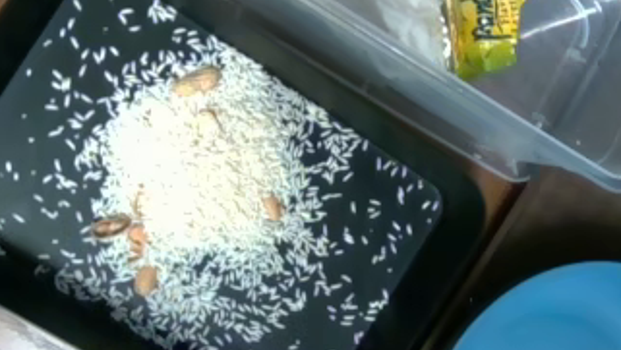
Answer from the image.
Question: How much distance lies between the spot at pixel (581, 205) and the spot at pixel (275, 250), point to point in cm?
Answer: 20.0cm.

Question: Please determine how far apart the spot at pixel (356, 24) and the spot at pixel (333, 289) are. In cm, please.
Answer: 16.3cm.

Question: Which object, the spot at pixel (356, 24) or the spot at pixel (414, 155), has more distance to the camera?
Answer: The spot at pixel (414, 155).

Question: distance from camera to the spot at pixel (333, 289) in cm?
Answer: 37.5cm.

Question: Please tell me the depth of the spot at pixel (39, 215) as seen from the camera. In cm, please.
Answer: 34.5cm.

Question: Depth estimate for the spot at pixel (275, 250), please. In cm, please.
Answer: 36.8cm.

Question: Please determine how far apart the spot at pixel (39, 215) and the spot at pixel (414, 155) are. In cm, please.
Answer: 21.8cm.

Question: What's the distance from my viewpoint to the spot at pixel (407, 134) in cm?
Answer: 37.8cm.

